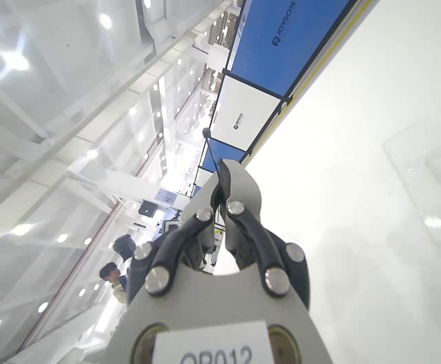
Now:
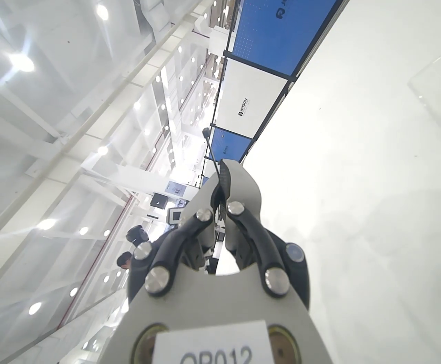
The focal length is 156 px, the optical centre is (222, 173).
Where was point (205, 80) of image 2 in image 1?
[201, 92]
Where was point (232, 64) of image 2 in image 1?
[229, 80]
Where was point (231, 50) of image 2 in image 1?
[229, 69]
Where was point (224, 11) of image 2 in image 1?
[223, 31]
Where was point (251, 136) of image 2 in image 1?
[245, 149]
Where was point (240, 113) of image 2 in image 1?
[235, 127]
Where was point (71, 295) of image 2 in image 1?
[39, 311]
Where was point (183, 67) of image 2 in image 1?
[181, 78]
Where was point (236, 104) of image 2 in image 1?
[231, 118]
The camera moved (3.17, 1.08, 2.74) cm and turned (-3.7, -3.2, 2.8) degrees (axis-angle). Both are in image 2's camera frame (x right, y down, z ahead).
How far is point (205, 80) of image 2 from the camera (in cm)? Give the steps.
Same point in image 1: (201, 92)
Lens distortion: small
Corrected for the turn = (201, 92) rotated by (3.7, 3.2, -2.8) degrees = (205, 80)
Parallax in x = 205 − 205 = 0 px, too small to triangulate
Depth ≈ 936.0 cm
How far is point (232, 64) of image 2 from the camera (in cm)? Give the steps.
Same point in image 1: (229, 80)
Lens distortion: small
Corrected for the turn = (229, 80) rotated by (3.7, 3.2, -2.8) degrees = (233, 65)
Parallax in x = 233 − 232 = 1 px, too small to triangulate
Depth ≈ 227.1 cm
